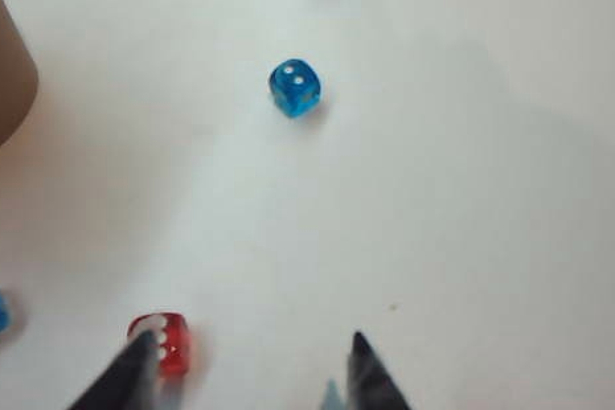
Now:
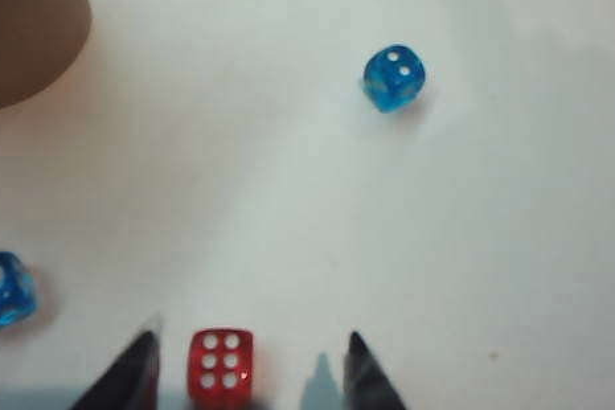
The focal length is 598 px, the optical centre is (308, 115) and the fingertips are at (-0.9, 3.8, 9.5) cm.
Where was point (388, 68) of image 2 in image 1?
[285, 80]
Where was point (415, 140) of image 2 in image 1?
[320, 139]
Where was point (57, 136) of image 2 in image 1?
[17, 180]
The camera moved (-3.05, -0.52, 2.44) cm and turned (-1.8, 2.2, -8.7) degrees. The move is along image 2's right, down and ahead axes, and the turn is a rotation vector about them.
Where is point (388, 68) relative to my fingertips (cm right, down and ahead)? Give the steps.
Match in image 1: (285, 80)
Lens distortion: small
Corrected for the turn = (285, 80) rotated by (1.8, -2.2, 8.7) degrees = (269, 56)
Disparity in x = 269 - 388 = -119 px
Pixels from centre = 269 - 308 = -39 px
Depth = (focal length · move right - pixels from centre · move ahead) / disparity = (598 · (-3.05) - (-39) · 2.44) / (-119) = (-1823.9 - (-95.16)) / (-119) = -1728.74 / (-119) = 14.5 cm
Right of the camera = (x - centre x) · depth / focal length = (388 - 308) · 14.5 / 598 = 1.9 cm
Down from the camera = (y - centre y) · depth / focal length = (68 - 115) · 14.5 / 598 = -1.1 cm
From the fingertips = (right, down, depth) - fingertips = (1.9, -1.1, 14.5) - (-0.9, 3.8, 9.5) = (2.8, -4.9, 5.0) cm
Between the fingers? no
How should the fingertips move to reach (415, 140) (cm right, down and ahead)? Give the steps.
Match in image 1: (320, 139)
Lens distortion: small
Corrected for the turn = (320, 139) rotated by (1.8, -2.2, 8.7) degrees = (295, 120)
Disparity in x = 295 - 415 = -120 px
Pixels from centre = 295 - 308 = -13 px
Depth = (focal length · move right - pixels from centre · move ahead) / disparity = (598 · (-3.05) - (-13) · 2.44) / (-120) = (-1823.9 - (-31.72)) / (-120) = -1792.18 / (-120) = 14.9 cm
Right of the camera = (x - centre x) · depth / focal length = (415 - 308) · 14.9 / 598 = 2.7 cm
Down from the camera = (y - centre y) · depth / focal length = (140 - 115) · 14.9 / 598 = 0.6 cm
From the fingertips = (right, down, depth) - fingertips = (2.7, 0.6, 14.9) - (-0.9, 3.8, 9.5) = (3.6, -3.2, 5.4) cm
Between the fingers? no
